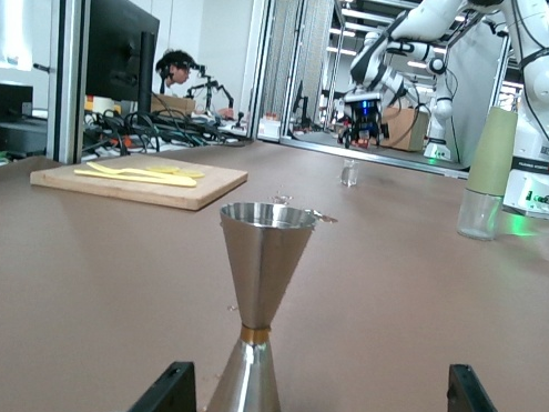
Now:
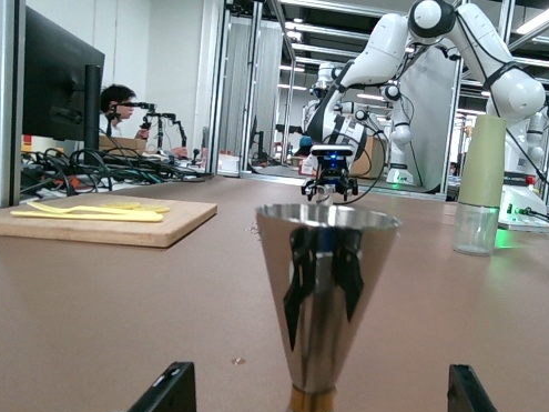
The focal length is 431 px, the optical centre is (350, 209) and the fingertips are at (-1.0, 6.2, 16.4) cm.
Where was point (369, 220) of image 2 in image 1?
[299, 218]
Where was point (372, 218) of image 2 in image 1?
[301, 216]
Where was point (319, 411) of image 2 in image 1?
[258, 341]
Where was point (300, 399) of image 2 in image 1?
[246, 332]
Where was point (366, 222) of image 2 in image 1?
[297, 220]
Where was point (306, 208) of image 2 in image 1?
[258, 207]
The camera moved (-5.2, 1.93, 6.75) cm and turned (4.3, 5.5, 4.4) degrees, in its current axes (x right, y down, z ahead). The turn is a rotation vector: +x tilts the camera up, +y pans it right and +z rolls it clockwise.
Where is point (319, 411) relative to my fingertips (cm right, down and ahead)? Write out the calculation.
Match in image 1: (258, 341)
Lens distortion: small
With the camera's turn undone = (258, 341) rotated by (-4.3, -5.5, -4.4) degrees = (223, 390)
Disparity in x = 223 - 319 = -96 px
Pixels from centre = 223 - 350 = -127 px
Depth = (focal length × move right - pixels from centre × move ahead) / disparity = (431 × (-5.2) - (-127) × 6.75) / (-96) = (-2241.2 - (-857.25)) / (-96) = -1383.95 / (-96) = 14.4 cm
Right of the camera = (x - centre x) × depth / focal length = (319 - 350) × 14.4 / 431 = -1.0 cm
Down from the camera = (y - centre y) × depth / focal length = (411 - 209) × 14.4 / 431 = 6.7 cm
Offset = (right, down, depth) - fingertips = (-1.0, 6.7, 14.4) - (-1.0, 6.2, 16.4) = (0.0, 0.5, -2.0) cm
Is that point where the fingertips would close? yes
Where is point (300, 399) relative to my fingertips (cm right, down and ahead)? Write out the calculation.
Match in image 1: (246, 332)
Lens distortion: small
With the camera's turn undone = (246, 332) rotated by (-4.3, -5.5, -4.4) degrees = (209, 382)
Disparity in x = 209 - 300 = -91 px
Pixels from centre = 209 - 350 = -141 px
Depth = (focal length × move right - pixels from centre × move ahead) / disparity = (431 × (-5.2) - (-141) × 6.75) / (-91) = (-2241.2 - (-951.75)) / (-91) = -1289.45 / (-91) = 14.2 cm
Right of the camera = (x - centre x) × depth / focal length = (300 - 350) × 14.2 / 431 = -1.6 cm
Down from the camera = (y - centre y) × depth / focal length = (399 - 209) × 14.2 / 431 = 6.3 cm
Offset = (right, down, depth) - fingertips = (-1.6, 6.3, 14.2) - (-1.0, 6.2, 16.4) = (-0.6, 0.1, -2.2) cm
Is that point where the fingertips would close? yes
